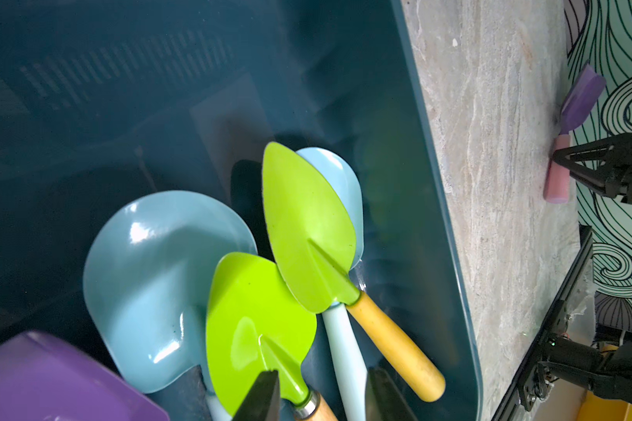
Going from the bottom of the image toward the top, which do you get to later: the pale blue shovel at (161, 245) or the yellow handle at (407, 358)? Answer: the pale blue shovel
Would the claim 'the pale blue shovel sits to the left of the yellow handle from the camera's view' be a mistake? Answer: no
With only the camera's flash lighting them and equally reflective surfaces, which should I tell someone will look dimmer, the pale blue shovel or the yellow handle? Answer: the yellow handle
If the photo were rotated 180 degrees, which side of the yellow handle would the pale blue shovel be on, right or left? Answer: right
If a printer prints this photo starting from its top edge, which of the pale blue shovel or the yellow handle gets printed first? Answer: the pale blue shovel
